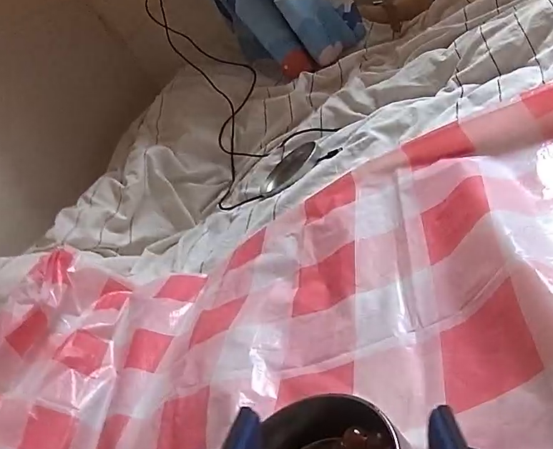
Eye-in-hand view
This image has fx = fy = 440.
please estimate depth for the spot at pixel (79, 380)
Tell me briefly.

Around 0.428 metres.

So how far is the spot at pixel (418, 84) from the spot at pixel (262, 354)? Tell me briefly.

About 0.444 metres.

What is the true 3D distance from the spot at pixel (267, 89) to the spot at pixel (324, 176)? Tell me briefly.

Approximately 0.378 metres.

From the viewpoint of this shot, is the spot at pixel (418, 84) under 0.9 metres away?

Yes.

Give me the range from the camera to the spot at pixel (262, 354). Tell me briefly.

0.300 metres from the camera.

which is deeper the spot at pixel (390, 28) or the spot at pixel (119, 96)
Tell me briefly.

I'd go with the spot at pixel (119, 96).

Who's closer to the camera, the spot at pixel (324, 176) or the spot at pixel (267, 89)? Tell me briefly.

The spot at pixel (324, 176) is the nearer one.

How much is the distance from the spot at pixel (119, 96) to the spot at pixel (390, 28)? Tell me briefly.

That's roughly 0.707 metres.

